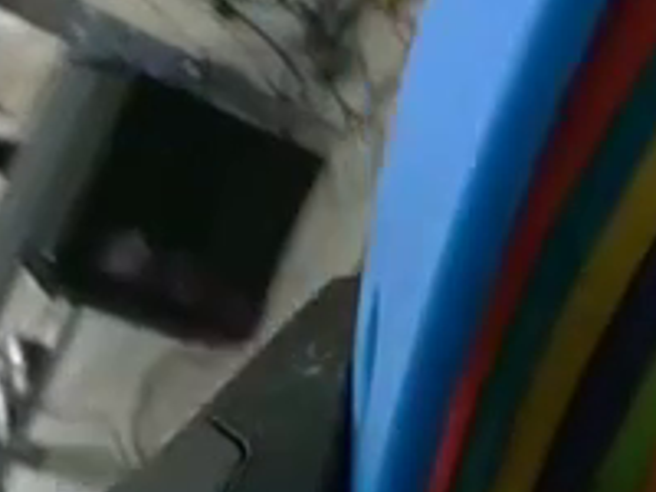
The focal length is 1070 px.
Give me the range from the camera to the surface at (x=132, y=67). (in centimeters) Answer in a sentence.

The camera sees the surface at (x=132, y=67) at a depth of 208.0 cm.

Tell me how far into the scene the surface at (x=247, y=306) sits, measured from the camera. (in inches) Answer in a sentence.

The camera is separated from the surface at (x=247, y=306) by 92.2 in.

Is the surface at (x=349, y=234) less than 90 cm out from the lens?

No

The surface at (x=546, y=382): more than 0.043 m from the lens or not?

Yes

